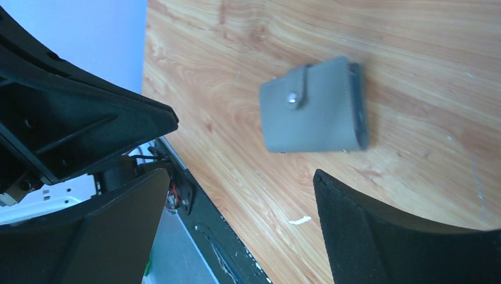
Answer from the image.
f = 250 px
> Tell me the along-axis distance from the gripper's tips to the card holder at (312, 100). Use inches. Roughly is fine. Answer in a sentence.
The approach depth from the fingertips to the card holder is about 4 inches.
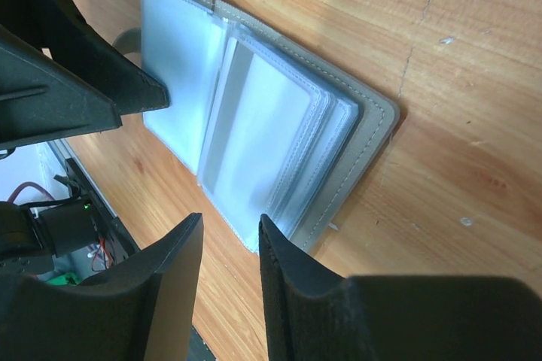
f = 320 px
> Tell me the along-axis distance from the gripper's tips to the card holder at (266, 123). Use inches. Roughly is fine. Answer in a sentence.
The approach depth from the fingertips to the card holder at (266, 123) is about 1 inch.
